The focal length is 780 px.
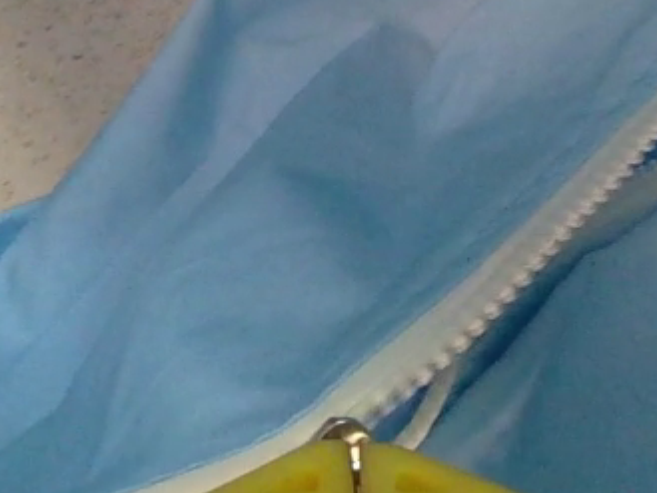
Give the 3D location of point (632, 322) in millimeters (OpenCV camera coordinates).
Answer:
(77, 19, 196)

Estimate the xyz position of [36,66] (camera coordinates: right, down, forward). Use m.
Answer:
(-0.133, -0.082, 0.354)

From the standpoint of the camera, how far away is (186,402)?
218 mm

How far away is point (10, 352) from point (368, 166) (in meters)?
0.14

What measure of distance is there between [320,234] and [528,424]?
0.08 metres

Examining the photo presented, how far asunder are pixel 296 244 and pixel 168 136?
7.7 centimetres

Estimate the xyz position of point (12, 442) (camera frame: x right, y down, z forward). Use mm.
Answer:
(-102, 63, 259)

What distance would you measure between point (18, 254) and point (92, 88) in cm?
9.1

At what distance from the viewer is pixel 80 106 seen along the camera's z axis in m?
0.34

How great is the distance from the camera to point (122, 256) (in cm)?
27.5

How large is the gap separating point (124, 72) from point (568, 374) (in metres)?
0.23

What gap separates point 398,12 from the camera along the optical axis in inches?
10.79

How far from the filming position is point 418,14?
27.3 centimetres

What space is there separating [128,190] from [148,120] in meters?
0.03

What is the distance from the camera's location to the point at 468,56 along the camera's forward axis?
0.824 ft

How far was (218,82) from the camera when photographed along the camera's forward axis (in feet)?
0.93

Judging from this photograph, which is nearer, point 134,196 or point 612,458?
point 612,458

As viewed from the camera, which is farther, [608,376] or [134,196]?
[134,196]

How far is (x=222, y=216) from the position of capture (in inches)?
9.83

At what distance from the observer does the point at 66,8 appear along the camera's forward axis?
1.196ft
